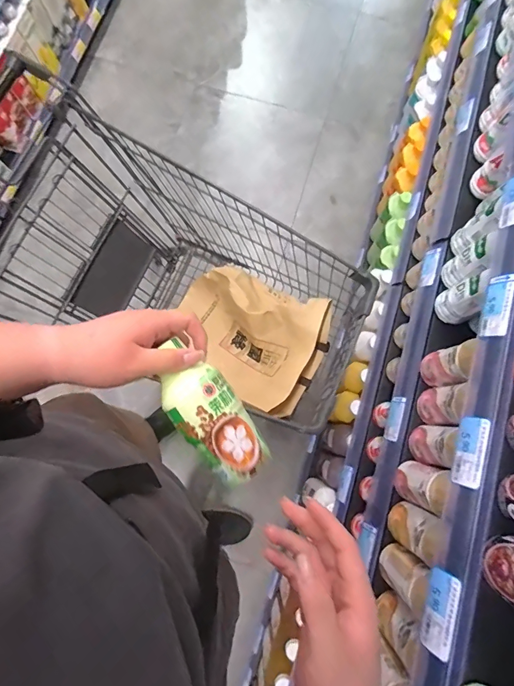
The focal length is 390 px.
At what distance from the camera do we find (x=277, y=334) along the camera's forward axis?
94.8cm

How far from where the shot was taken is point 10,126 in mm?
1393

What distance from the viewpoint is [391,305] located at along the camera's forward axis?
102.2 cm

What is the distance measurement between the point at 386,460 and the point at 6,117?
5.396 feet

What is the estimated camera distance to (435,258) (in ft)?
2.54

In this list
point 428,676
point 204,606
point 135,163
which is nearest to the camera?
point 204,606

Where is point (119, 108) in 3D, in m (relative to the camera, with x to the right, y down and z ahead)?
(-0.582, -0.996, 1.636)

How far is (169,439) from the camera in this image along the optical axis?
4.428ft

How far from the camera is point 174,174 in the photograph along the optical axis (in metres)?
0.80

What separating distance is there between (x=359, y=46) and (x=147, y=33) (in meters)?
0.93

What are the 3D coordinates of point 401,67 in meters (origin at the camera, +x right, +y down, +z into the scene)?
(0.614, -1.173, 1.636)

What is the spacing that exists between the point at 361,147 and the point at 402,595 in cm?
151.1

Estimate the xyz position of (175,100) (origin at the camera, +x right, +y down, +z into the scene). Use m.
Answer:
(-0.351, -1.044, 1.657)

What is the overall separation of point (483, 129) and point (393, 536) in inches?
31.58

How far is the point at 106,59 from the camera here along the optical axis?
164.6 cm

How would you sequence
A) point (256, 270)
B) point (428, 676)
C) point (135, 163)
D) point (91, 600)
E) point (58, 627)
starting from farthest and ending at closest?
1. point (256, 270)
2. point (135, 163)
3. point (428, 676)
4. point (91, 600)
5. point (58, 627)

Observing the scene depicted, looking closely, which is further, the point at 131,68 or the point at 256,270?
the point at 131,68

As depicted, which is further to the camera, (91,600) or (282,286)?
(282,286)

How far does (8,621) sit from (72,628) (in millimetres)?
36

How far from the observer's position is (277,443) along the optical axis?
1349mm

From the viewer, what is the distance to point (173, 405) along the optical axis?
372 millimetres

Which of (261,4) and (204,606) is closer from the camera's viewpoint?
(204,606)

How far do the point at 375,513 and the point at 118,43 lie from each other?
79.57 inches
